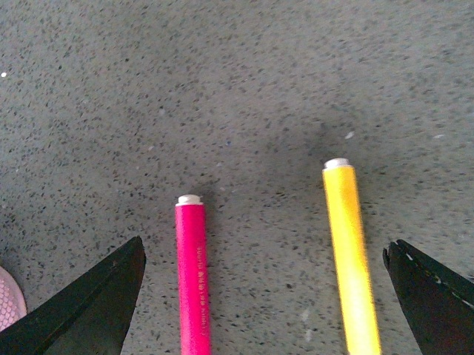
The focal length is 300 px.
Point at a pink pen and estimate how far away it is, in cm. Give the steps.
Pixel: (189, 207)
Edge pixels: (178, 275), (207, 274)
Size in pixels = √((207 - 178)² + (275 - 274)²) = 29 px
Actual size ≈ 1.5 cm
Depth = focal length × actual size / size in pixels = 300 × 1.5 / 29 = 15.5 cm
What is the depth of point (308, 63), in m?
0.174
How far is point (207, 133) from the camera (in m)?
0.176
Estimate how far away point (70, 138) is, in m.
0.188
